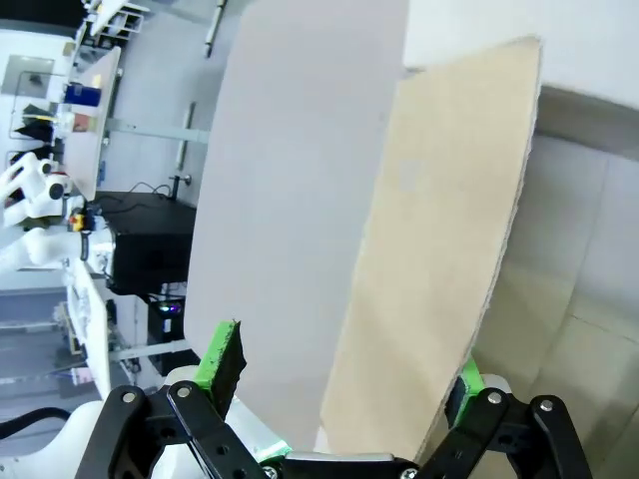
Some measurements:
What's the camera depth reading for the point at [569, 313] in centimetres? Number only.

20.2

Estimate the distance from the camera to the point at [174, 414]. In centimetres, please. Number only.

9.3

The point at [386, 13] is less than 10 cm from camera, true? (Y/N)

N

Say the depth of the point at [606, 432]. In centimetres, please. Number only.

17.7

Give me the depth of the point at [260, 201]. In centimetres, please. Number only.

38.4

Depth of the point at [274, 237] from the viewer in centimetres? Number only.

37.5

